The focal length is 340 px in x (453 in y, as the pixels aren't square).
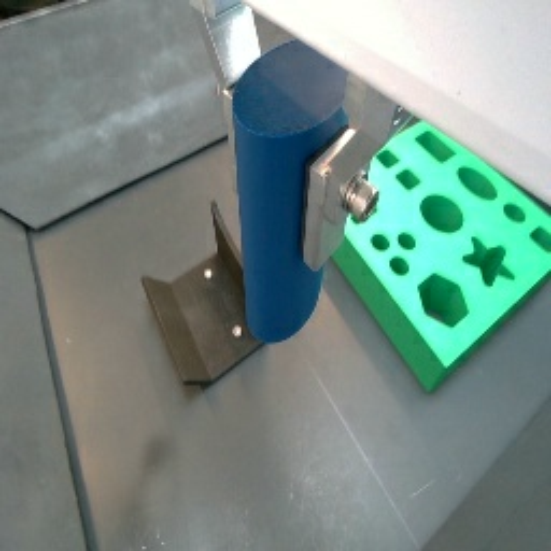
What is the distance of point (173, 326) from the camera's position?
0.377m

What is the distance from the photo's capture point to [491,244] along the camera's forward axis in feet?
1.287

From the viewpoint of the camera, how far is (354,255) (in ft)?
1.313

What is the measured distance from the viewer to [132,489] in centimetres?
32.3

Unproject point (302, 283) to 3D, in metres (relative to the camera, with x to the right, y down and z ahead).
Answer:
(0.015, 0.003, 0.156)

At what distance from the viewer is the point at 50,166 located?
0.480m

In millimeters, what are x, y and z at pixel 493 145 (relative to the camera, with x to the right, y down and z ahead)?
(42, -18, 62)

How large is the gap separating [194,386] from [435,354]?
252 millimetres

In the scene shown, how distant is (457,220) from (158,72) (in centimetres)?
46.8

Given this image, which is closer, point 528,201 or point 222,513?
point 222,513

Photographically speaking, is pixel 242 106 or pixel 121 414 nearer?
pixel 242 106

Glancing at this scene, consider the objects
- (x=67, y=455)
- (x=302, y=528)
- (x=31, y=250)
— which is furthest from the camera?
(x=31, y=250)

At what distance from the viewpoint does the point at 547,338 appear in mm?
389

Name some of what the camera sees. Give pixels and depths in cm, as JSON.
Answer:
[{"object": "bright green board", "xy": [457, 252], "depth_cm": 38.7}, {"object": "fixture", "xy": [201, 319], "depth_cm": 40.2}]

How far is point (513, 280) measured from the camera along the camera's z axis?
367 mm

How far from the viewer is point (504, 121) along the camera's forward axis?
0.192 ft

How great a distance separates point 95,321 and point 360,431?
324 millimetres

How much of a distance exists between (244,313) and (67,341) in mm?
213
